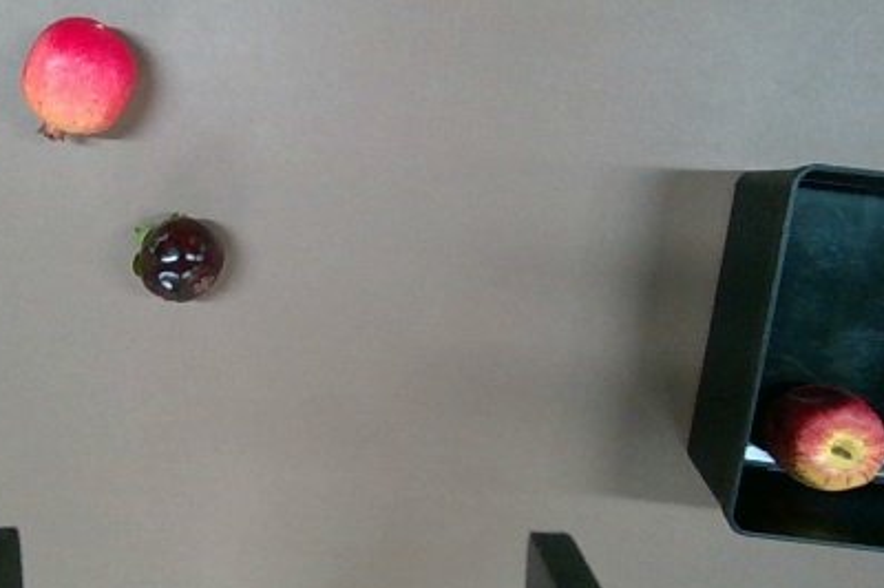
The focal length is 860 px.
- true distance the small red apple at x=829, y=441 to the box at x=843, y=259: 13.5cm
